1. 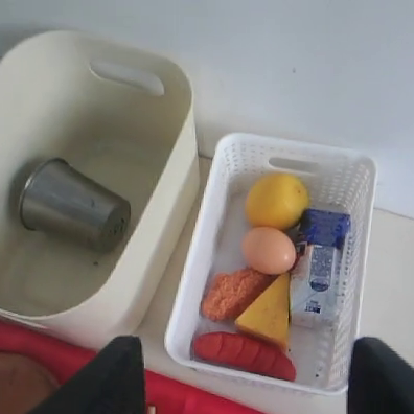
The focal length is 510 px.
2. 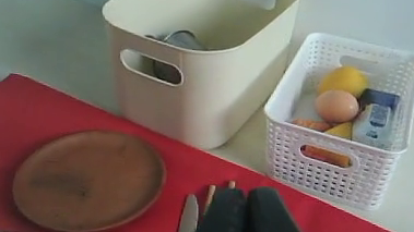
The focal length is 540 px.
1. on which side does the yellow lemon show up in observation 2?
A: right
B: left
A: right
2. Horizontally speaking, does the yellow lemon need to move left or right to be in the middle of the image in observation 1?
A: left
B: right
A: left
